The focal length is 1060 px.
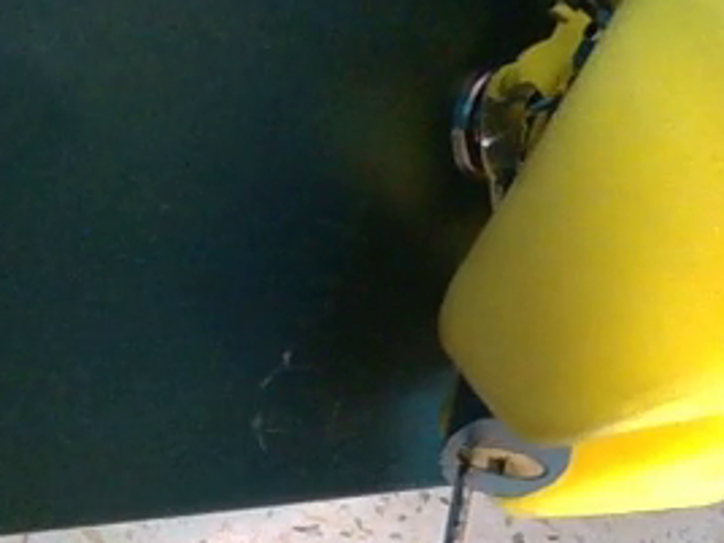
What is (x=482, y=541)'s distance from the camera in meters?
0.243

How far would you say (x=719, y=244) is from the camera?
7.7cm

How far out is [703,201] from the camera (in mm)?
77

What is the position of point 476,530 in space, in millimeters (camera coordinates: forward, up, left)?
(245, -61, -27)

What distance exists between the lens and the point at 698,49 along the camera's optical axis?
78 mm

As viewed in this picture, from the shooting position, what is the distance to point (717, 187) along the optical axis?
77mm

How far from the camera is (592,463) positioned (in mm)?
95

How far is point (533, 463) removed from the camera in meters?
0.093

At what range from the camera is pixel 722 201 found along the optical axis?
7.6 centimetres

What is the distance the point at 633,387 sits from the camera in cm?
8.2
